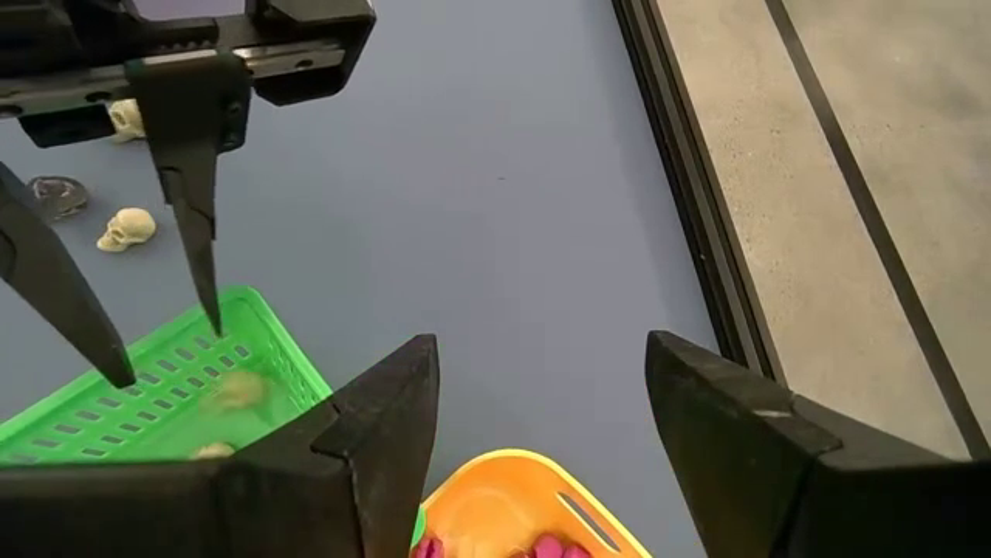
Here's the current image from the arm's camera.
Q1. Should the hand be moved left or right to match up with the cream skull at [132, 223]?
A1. left

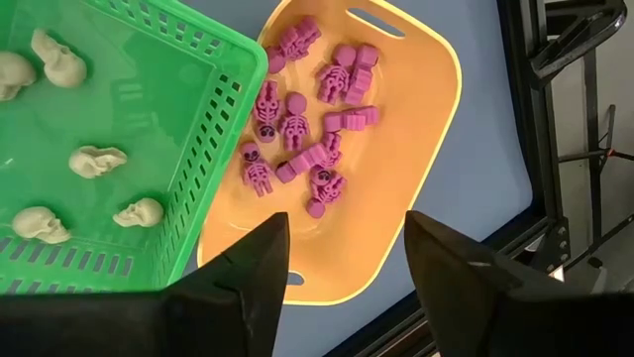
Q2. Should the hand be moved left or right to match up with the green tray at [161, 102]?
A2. left

